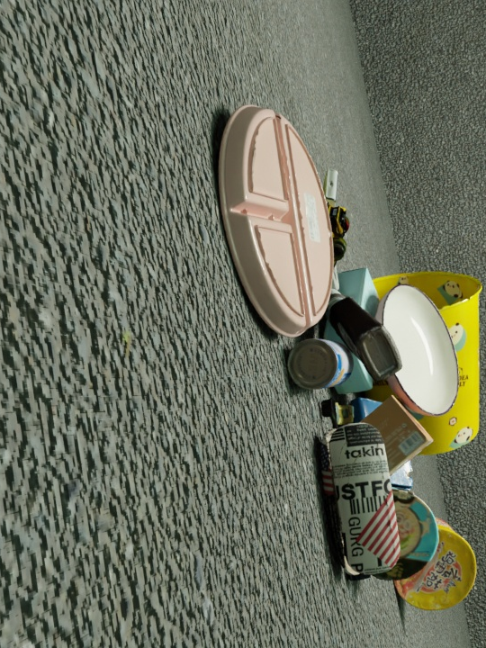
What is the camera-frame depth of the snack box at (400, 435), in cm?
110.7
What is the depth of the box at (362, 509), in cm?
92.0
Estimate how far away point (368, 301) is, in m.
1.099
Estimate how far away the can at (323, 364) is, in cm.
90.9
